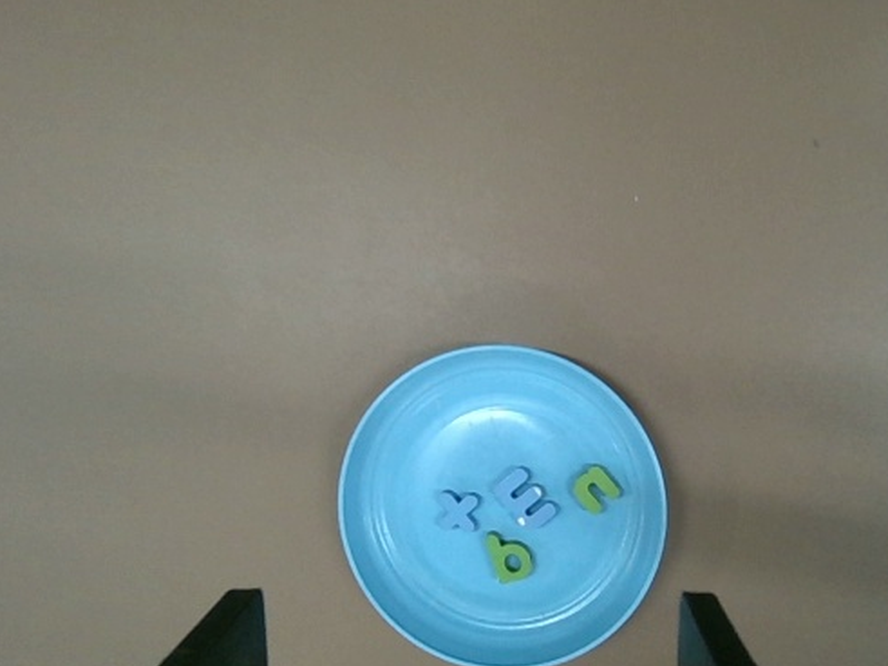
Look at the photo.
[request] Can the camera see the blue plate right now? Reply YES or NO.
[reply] YES
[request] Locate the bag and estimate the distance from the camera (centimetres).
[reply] Bag not found
